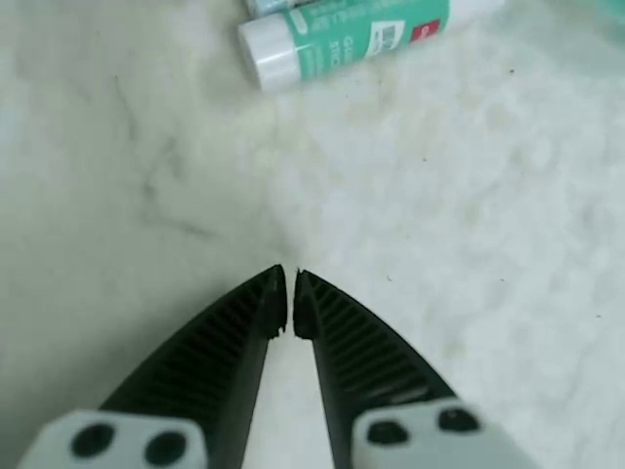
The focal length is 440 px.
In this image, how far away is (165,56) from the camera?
0.14 m

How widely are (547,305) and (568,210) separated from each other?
0.110 ft

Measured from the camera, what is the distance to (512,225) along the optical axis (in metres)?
0.15

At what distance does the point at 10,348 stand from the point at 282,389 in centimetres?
8.4

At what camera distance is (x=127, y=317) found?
5.45 inches

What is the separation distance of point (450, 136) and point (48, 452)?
0.14 meters

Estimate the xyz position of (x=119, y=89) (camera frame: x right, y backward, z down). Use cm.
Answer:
(-6.5, -14.2, -4.7)

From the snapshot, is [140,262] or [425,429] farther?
[140,262]

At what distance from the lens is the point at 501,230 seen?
5.91 inches

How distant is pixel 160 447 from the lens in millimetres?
75

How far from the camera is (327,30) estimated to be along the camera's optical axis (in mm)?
125

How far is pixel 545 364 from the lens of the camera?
150mm

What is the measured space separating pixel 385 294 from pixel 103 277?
0.294 ft

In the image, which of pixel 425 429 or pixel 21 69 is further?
pixel 21 69

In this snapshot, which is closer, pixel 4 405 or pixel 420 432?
pixel 420 432

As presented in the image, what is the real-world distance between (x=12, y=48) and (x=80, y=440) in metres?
0.13

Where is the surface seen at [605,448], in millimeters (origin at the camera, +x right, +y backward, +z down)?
(98, -152, 74)

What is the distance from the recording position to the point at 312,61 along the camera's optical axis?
0.422 ft

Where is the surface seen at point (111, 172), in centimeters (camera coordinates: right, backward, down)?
(-6.7, -14.0, -2.0)

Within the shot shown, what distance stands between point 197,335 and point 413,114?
101 mm

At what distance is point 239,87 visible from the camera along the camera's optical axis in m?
0.15
